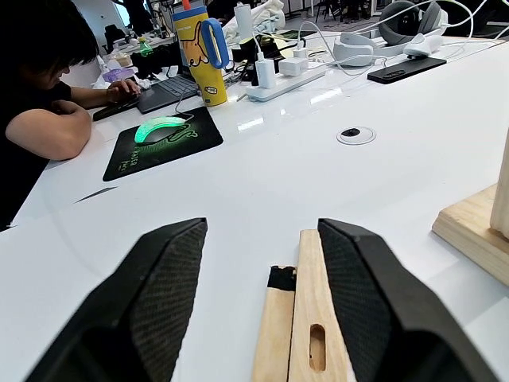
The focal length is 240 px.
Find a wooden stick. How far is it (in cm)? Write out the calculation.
Pixel: (274, 338)
Edge pixels: (262, 323), (291, 326)
Apparent size = sqrt((291 - 262)^2 + (326 - 323)^2) = 29 px
Actual size: about 2.3 cm
Depth = focal length * actual size / apparent size = 240 * 2.3 / 29 = 19.0 cm
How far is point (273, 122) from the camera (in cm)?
50.9
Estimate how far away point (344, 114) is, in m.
0.462
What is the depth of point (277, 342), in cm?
17.6
